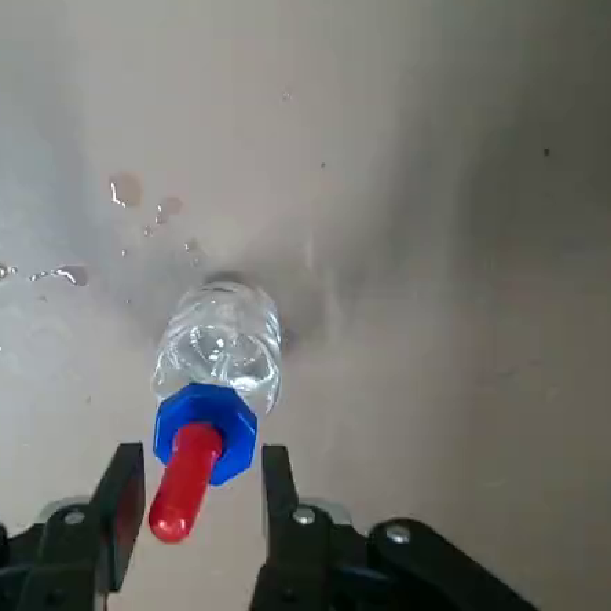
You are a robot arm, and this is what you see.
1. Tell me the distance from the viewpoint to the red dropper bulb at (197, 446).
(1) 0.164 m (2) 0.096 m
1
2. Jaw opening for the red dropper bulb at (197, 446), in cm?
1.3 cm
